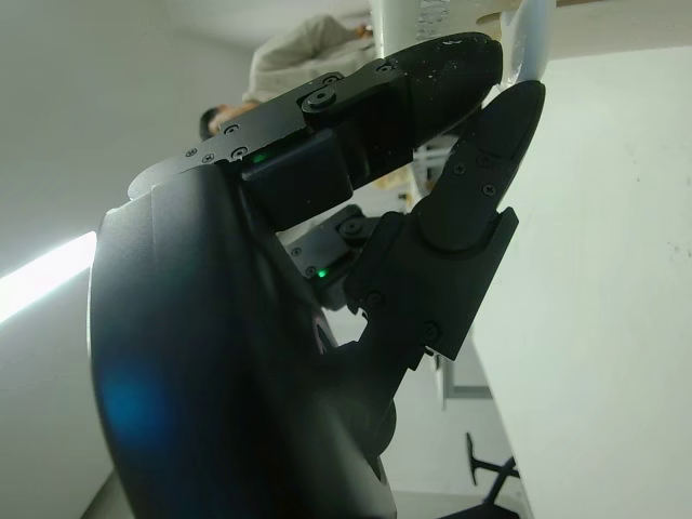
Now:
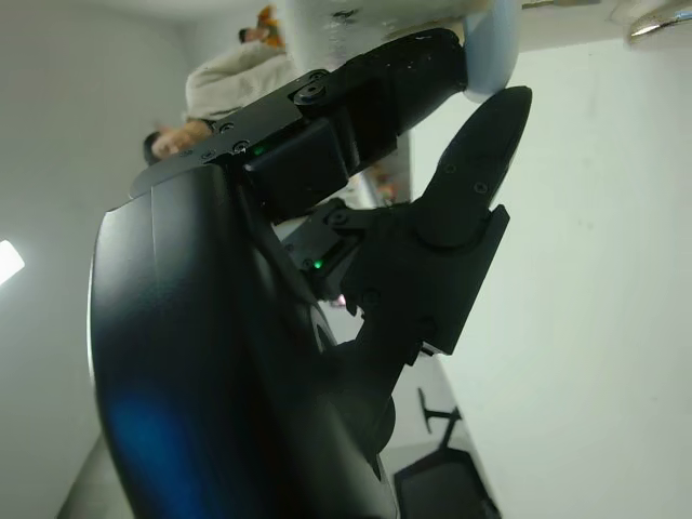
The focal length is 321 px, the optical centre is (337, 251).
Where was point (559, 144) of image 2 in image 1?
[660, 158]
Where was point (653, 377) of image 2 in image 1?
out of view
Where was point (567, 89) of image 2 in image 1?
[671, 98]
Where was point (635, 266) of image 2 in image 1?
out of view
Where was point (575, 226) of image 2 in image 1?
[675, 251]
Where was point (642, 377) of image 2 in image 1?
out of view
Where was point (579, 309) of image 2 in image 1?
[671, 348]
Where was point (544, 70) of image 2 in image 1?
[645, 79]
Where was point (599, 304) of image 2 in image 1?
out of view
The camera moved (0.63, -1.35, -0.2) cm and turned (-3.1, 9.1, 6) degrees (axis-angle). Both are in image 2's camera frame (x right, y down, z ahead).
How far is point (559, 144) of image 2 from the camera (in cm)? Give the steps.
Same point in image 1: (660, 158)
Lens distortion: too large to triangulate
Estimated depth ≈ 22.0 cm
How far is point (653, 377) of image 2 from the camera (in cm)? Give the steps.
Same point in image 1: out of view, so can't triangulate
Estimated depth ≈ 18.0 cm
